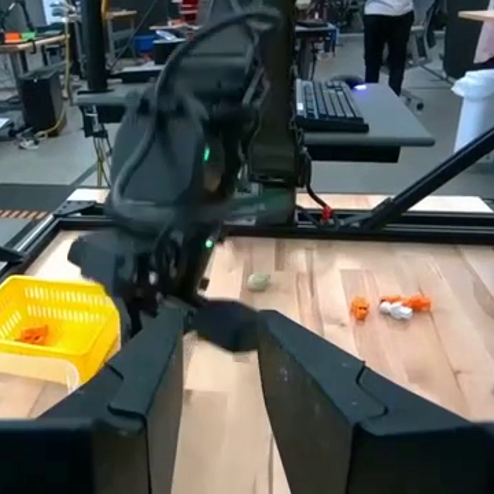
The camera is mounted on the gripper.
**Tell me how much farther the gripper must advance to line up with the yellow bin at 69,306. Give it in cm.**
Close to 37.6 centimeters.

**Exercise: find the lateral displacement from the fingertips to the yellow bin at 69,306. Give it in cm.**
Estimate: 14.4 centimeters left.

